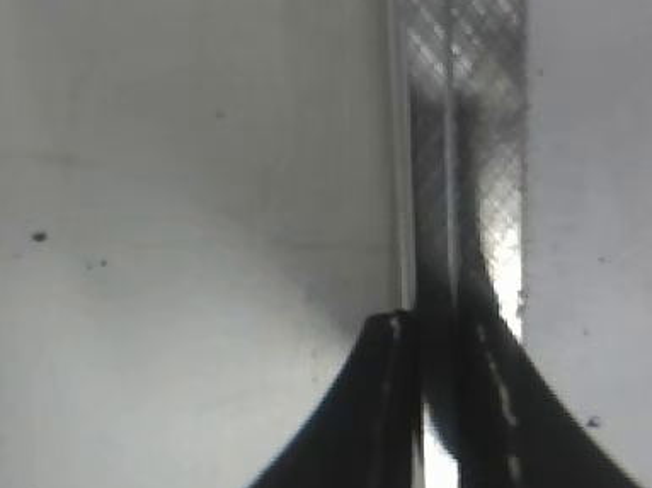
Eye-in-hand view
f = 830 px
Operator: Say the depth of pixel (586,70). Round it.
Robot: The estimated depth of pixel (586,70) from the camera is 11 centimeters.
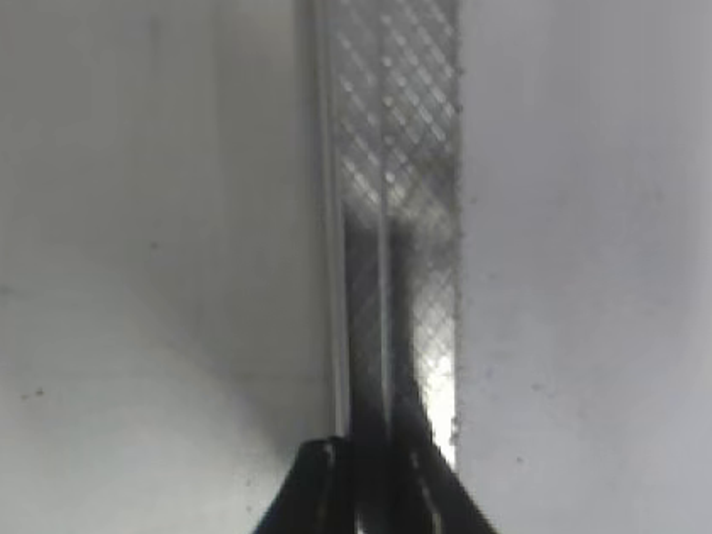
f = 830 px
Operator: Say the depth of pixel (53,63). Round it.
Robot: The estimated depth of pixel (53,63) from the camera is 10 centimeters.
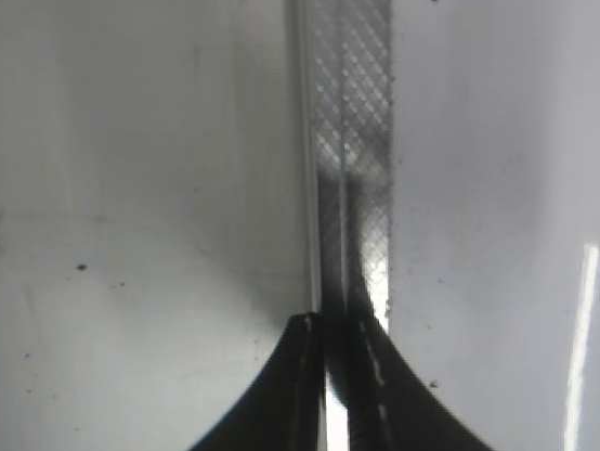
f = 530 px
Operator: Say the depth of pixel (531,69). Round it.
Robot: The estimated depth of pixel (531,69) from the camera is 11 centimeters.
